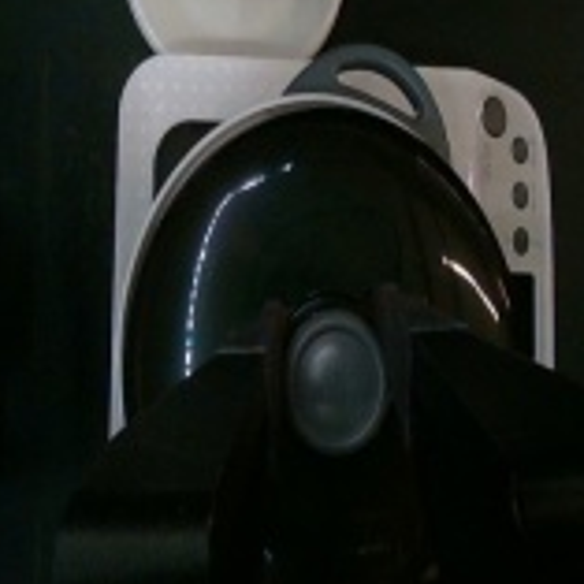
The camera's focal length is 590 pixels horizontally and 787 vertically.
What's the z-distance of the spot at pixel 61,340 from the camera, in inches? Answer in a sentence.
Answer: Measured from the camera, the spot at pixel 61,340 is 10.0 in away.
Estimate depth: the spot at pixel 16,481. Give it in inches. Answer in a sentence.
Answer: Measured from the camera, the spot at pixel 16,481 is 10.1 in away.
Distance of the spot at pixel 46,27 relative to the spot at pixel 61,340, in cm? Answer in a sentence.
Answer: Measured in 3D, the distance from the spot at pixel 61,340 to the spot at pixel 46,27 is 10.2 cm.
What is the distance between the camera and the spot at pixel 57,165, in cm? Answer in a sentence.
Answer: The camera is separated from the spot at pixel 57,165 by 25.4 cm.
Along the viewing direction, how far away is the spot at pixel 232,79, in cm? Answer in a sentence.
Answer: The spot at pixel 232,79 has a depth from the camera of 24.4 cm.
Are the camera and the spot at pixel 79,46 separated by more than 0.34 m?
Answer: No
